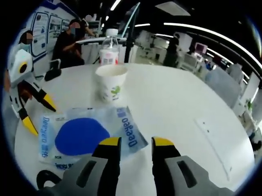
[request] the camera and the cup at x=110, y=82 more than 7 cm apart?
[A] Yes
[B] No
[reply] A
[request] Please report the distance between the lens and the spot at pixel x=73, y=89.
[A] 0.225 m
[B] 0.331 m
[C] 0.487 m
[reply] A
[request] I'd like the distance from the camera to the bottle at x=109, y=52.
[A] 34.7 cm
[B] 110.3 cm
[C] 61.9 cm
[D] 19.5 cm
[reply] D
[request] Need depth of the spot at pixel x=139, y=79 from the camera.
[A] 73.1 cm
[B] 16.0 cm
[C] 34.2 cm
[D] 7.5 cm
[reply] C
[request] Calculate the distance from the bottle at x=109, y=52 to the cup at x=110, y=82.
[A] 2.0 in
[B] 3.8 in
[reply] B
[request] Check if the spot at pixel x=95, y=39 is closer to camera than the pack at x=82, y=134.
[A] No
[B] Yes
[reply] A
